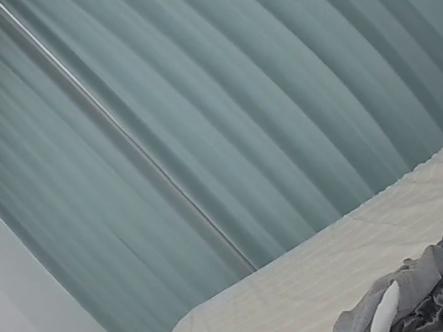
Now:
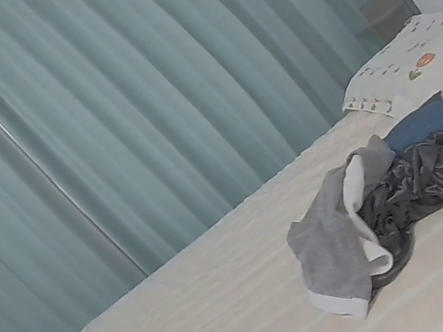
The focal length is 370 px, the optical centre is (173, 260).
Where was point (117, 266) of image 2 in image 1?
[224, 254]
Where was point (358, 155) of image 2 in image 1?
[401, 274]
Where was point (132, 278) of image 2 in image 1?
[237, 268]
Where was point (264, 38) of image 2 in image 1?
[374, 37]
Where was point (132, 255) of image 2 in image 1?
[238, 246]
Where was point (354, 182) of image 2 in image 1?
[386, 310]
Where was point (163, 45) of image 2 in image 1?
[268, 45]
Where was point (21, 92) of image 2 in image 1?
[132, 90]
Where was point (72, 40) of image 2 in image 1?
[177, 40]
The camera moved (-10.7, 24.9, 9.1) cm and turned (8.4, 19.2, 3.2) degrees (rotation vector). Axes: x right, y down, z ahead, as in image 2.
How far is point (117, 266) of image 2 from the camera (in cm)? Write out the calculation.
In image 1: (224, 254)
Lens distortion: small
Without the rotation = (224, 254) rotated by (-8.4, -19.2, -3.2) degrees = (100, 310)
Disparity in y = 310 - 266 = 44 px
Pixels from centre = 310 - 260 = 50 px
Depth = (focal length · move down - pixels from centre · move ahead) / disparity = (370 · 24.9 - 50 · 9.1) / 44 = (9213 - 455) / 44 = 8758 / 44 = 199.0 cm
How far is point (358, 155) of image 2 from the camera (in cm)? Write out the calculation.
In image 1: (401, 274)
Lens distortion: too large to triangulate
Estimated depth ≈ 48.7 cm
